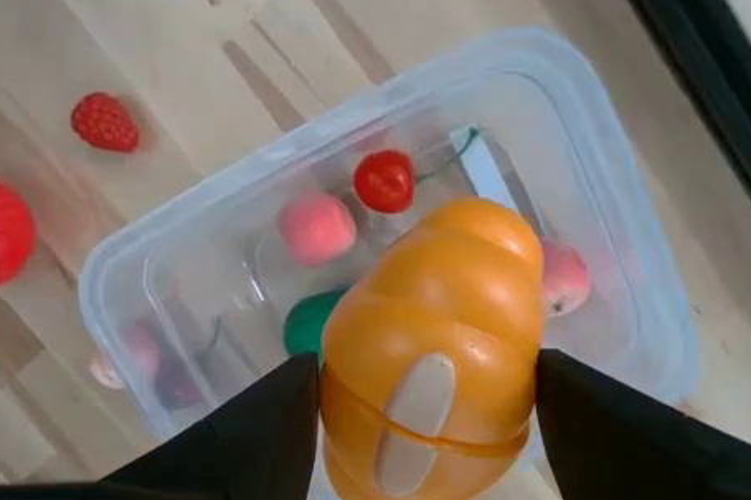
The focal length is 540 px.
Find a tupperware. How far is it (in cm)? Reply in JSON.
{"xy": [499, 116], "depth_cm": 22.1}
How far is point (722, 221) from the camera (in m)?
0.220
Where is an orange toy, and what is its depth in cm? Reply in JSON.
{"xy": [433, 329], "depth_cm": 8.9}
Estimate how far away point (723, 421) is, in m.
0.244
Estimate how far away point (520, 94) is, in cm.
21.8
